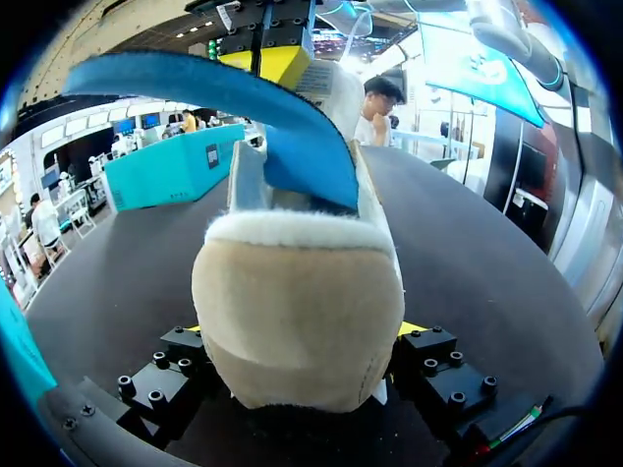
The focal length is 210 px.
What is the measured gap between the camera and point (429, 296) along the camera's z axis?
160 millimetres

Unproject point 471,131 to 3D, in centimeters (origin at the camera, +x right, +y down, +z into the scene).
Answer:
(137.7, -89.3, 123.4)

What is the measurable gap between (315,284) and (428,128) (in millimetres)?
4565

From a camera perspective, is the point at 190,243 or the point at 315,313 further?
the point at 190,243

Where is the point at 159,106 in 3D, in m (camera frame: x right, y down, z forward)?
(-4.416, -3.764, 4.001)

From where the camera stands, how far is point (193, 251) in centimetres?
22.8

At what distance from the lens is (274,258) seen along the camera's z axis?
1.71 inches

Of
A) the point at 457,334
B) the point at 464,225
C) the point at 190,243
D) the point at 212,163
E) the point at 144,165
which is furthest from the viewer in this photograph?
the point at 212,163

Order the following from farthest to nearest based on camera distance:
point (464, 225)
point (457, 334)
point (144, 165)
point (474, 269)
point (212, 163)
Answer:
point (212, 163)
point (144, 165)
point (464, 225)
point (474, 269)
point (457, 334)

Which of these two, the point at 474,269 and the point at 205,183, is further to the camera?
the point at 205,183

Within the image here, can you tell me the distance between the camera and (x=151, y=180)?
0.339 m

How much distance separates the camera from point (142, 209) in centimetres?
36.2

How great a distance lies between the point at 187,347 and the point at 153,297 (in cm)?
15.7

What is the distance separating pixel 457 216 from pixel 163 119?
6891mm

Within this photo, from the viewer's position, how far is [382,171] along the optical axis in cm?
50.0

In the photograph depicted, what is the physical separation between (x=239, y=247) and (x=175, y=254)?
23.8 centimetres

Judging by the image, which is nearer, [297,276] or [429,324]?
[297,276]

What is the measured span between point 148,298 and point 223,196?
0.874 feet

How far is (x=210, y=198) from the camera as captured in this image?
1.240ft

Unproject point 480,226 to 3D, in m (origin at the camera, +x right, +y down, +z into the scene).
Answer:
(0.280, -0.014, 0.262)

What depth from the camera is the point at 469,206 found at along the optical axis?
326mm

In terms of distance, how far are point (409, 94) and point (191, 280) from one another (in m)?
5.575

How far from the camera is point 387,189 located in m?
0.388
